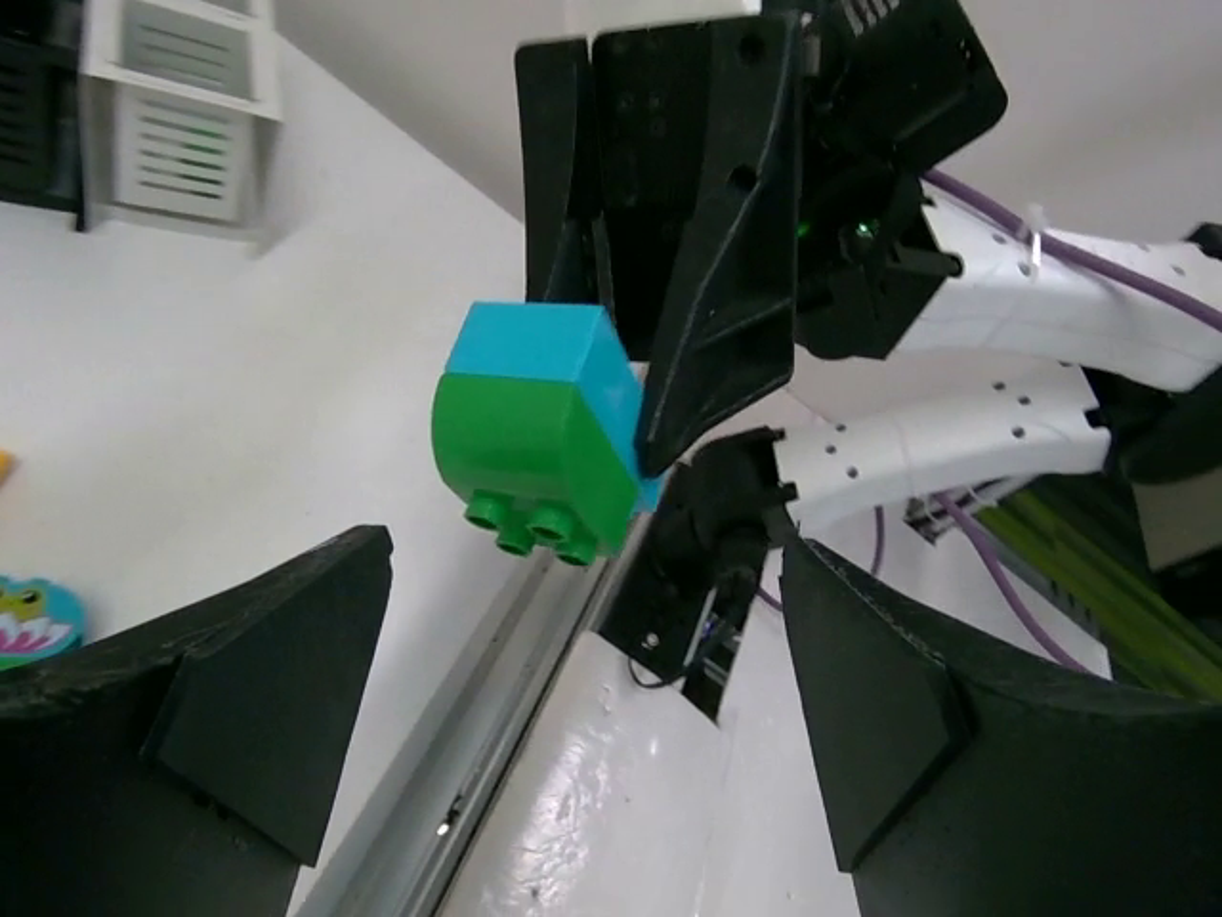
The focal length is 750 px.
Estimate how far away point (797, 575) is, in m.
0.13
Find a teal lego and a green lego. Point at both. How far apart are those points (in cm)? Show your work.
Teal lego: pixel (545, 342), depth ≈ 15.5 cm
Green lego: pixel (524, 449), depth ≈ 15.1 cm
Offset in the image plane ≈ 2.2 cm
Depth offset = 15.5 - 15.1 = 0.4 cm
Total distance = √(offset in the image plane² + depth offset²) = √(2.2² + 0.4²) = 2.2 cm
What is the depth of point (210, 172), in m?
0.51
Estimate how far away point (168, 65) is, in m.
0.51
